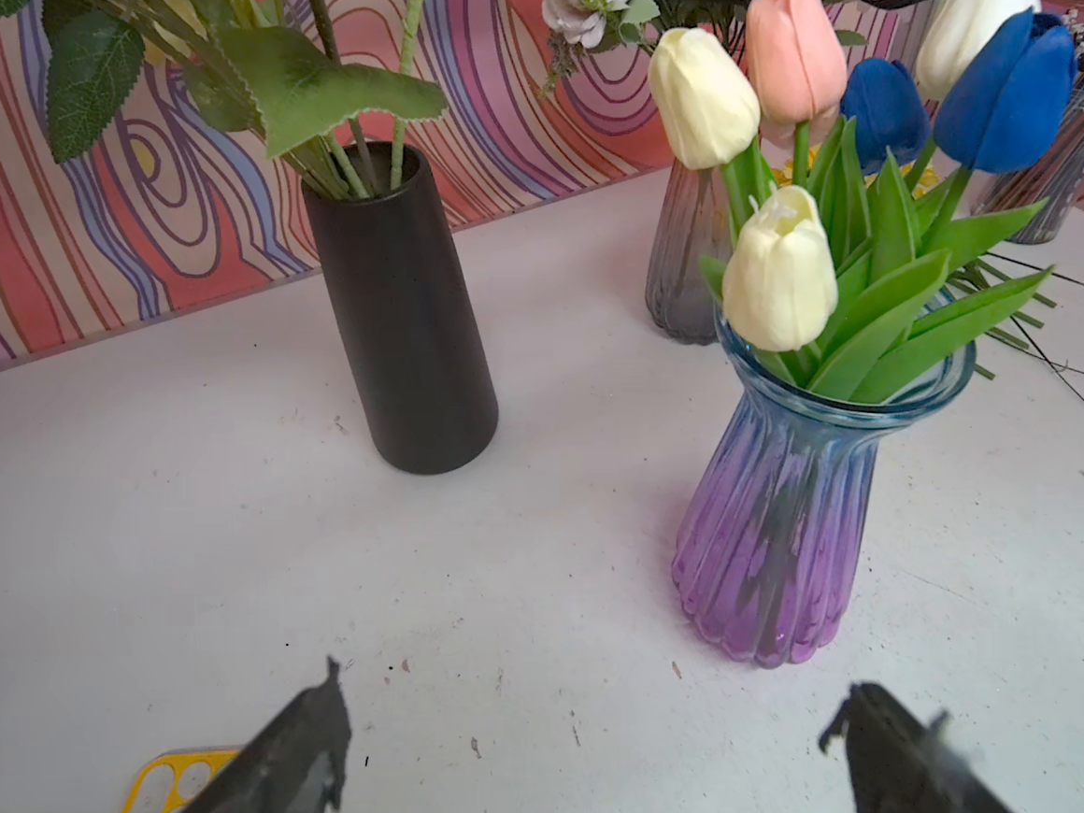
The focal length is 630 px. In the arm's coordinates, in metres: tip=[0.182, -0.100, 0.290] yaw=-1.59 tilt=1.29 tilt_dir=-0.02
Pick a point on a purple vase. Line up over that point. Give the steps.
Purple vase: pixel (773, 525)
Going straight down, the gripper lands: below the image
Error right in the image ≈ 0.090 m
Error up in the image ≈ 0.137 m
Image right, in the arm's axes = (cos(yaw), sin(yaw)) = (cos(-1.59), sin(-1.59)) = (-0.019, -1.000)
Image up, in the arm's axes = (-sin(yaw), cos(yaw)) = (1.000, -0.019)
Move = error right · image right + error up · image up = 0.090 · (-0.019, -1.000) + 0.137 · (1.000, -0.019) = (0.135, -0.093) m
New position = tip + move = (0.182, -0.100) + (0.135, -0.093) = (0.317, -0.193) m
Length of the move = √(0.135² + (-0.093)²) = 0.164 m
Lined up to begin with (within 0.02 m)? 0.164 ≥ 0.02, so no
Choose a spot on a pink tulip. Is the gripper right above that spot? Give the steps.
Pink tulip: pixel (791, 49)
Going straight down, the gripper lands: below the image
Error right in the image ≈ 0.071 m
Error up in the image ≈ 0.196 m
Image right, in the arm's axes = (cos(yaw), sin(yaw)) = (cos(-1.59), sin(-1.59)) = (-0.019, -1.000)
Image up, in the arm's axes = (-sin(yaw), cos(yaw)) = (1.000, -0.019)
Move = error right · image right + error up · image up = 0.071 · (-0.019, -1.000) + 0.196 · (1.000, -0.019) = (0.195, -0.075) m
New position = tip + move = (0.182, -0.100) + (0.195, -0.075) = (0.377, -0.175) m
Length of the move = √(0.195² + (-0.075)²) = 0.209 m
Lined up (within 0.02 m)? 0.209 ≥ 0.02, so no
